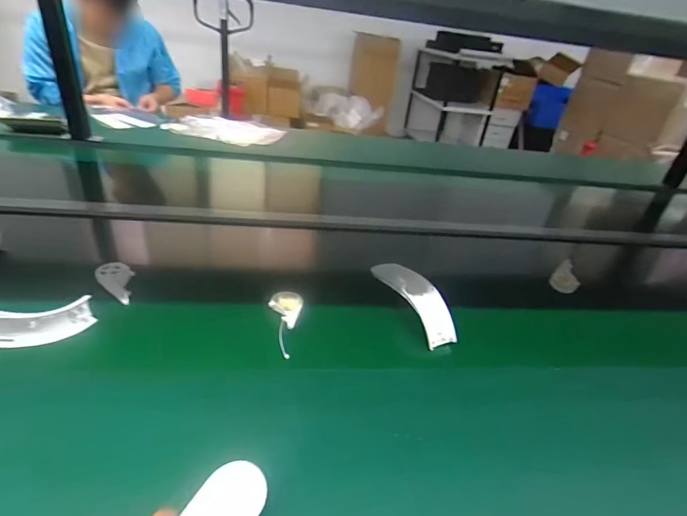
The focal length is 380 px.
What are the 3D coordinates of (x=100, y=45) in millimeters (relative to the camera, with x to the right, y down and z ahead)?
(-872, -762, 1376)

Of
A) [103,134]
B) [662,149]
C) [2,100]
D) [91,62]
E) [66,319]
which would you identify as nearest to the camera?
[66,319]

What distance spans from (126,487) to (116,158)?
1.462m

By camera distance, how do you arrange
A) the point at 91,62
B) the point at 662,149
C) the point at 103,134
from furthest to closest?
the point at 662,149
the point at 91,62
the point at 103,134

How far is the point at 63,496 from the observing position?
45.1cm

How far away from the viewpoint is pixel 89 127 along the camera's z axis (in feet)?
3.486

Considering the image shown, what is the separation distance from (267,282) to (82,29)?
1.094m

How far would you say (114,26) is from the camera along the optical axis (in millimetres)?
1349

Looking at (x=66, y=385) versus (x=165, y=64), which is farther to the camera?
(x=165, y=64)

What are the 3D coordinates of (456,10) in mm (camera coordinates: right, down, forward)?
(342, -747, 1157)

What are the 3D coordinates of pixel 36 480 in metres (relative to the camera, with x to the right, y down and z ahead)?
(-0.352, 0.255, 0.439)

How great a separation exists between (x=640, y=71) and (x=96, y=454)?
7.862ft

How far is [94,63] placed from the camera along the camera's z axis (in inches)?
55.24

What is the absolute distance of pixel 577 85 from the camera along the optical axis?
229.7cm

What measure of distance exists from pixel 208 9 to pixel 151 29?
1136 millimetres

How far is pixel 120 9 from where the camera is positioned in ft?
4.391

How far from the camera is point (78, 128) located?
1.045 m

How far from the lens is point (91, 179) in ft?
3.846

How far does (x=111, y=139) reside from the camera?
1119 millimetres

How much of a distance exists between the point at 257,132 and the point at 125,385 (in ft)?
3.385

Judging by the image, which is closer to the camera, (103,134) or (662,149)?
(103,134)

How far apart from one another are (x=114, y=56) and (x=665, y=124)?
86.99 inches

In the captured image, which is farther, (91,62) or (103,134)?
(91,62)
